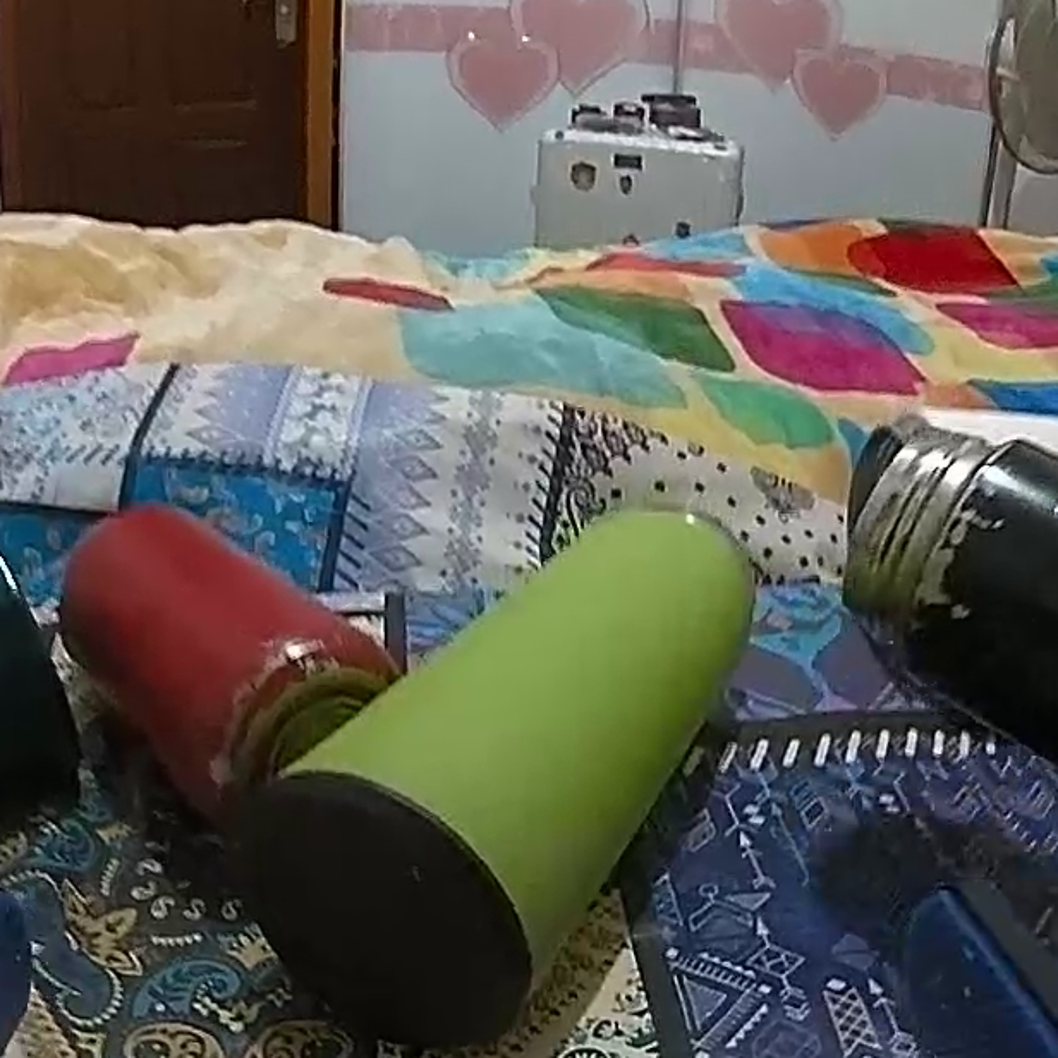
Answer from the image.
the green cup at (425, 861) width across = 5.8cm
